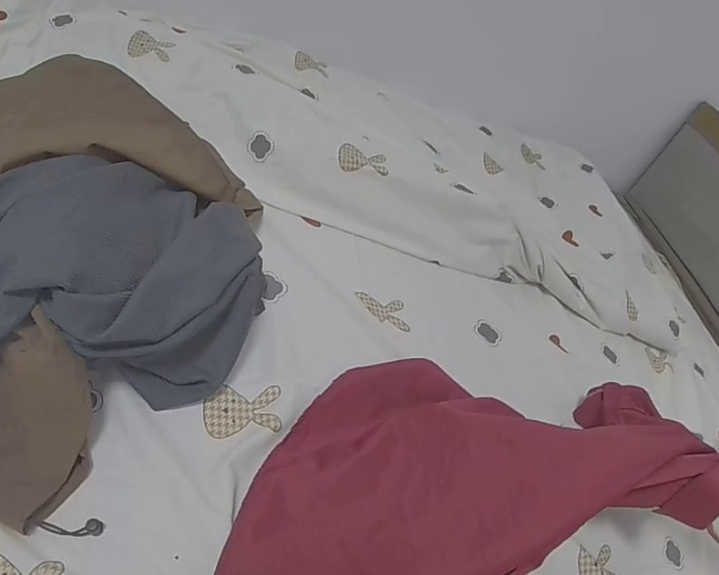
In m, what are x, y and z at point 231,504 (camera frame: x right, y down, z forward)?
(-0.113, 0.186, 0.374)

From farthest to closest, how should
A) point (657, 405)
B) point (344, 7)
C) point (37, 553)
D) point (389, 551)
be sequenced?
point (344, 7)
point (657, 405)
point (389, 551)
point (37, 553)

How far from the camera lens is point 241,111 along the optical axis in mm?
757

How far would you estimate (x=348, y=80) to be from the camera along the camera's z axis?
1.02 meters

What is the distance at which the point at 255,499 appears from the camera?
0.37 metres

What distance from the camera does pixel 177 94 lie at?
743 mm

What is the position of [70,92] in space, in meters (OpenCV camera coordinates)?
(-0.301, -0.214, 0.443)

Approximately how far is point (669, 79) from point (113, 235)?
1.50 metres

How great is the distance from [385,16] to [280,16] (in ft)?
0.76

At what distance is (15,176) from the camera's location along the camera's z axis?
14.38 inches

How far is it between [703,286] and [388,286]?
105.7 cm

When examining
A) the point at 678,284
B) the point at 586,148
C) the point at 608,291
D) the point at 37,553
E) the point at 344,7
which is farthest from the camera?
the point at 586,148

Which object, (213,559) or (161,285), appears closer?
(213,559)

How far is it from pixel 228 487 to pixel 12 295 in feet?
0.79

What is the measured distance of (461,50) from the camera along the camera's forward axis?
42.73 inches

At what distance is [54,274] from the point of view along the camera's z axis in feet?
1.07

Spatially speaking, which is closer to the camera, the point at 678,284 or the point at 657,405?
the point at 657,405

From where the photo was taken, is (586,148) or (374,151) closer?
(374,151)

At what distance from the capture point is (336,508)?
0.39 m

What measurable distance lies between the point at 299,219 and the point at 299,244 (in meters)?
0.07

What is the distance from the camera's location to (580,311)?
82.3 centimetres

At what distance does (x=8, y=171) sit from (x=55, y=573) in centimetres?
34.6

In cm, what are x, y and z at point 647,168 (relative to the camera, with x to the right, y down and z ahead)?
(94.5, -42.1, 142.0)
